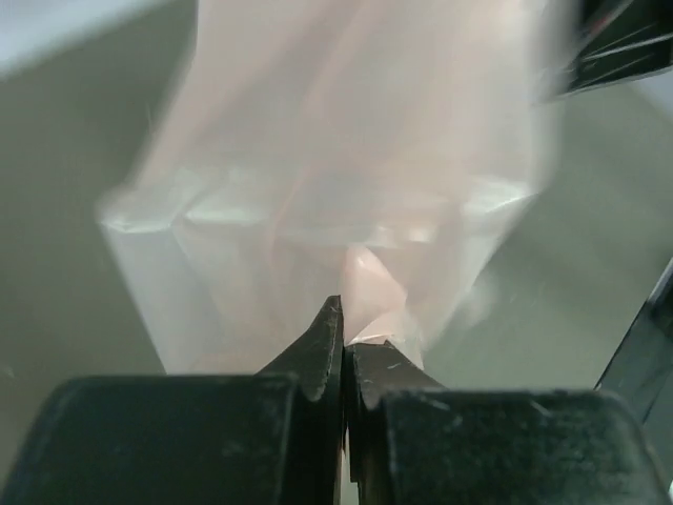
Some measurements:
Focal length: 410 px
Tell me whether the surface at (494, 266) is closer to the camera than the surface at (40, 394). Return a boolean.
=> false
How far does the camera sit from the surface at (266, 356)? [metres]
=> 0.287 metres
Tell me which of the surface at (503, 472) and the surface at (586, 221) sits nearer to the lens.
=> the surface at (503, 472)
